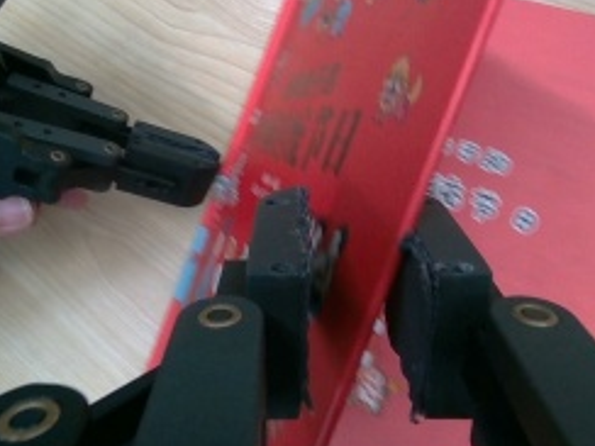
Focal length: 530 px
The depth of pixel column 3, row 145 is 6.7 in.
The 3D distance between pixel column 3, row 145 and pixel column 140, row 249 comes to 4.2 in.
In the comparison between the wooden table at pixel column 115, row 18 and pixel column 291, row 164, the closer to the camera is pixel column 291, row 164.
Ranking pixel column 449, row 396 and pixel column 493, row 103 by depth, the farther comes out as pixel column 493, row 103.
The straight-line distance between the wooden table at pixel column 115, row 18 and pixel column 449, row 396 is 10.6 in.
Relative to the camera, pixel column 532, row 220 sits at a depth of 7.7 in.
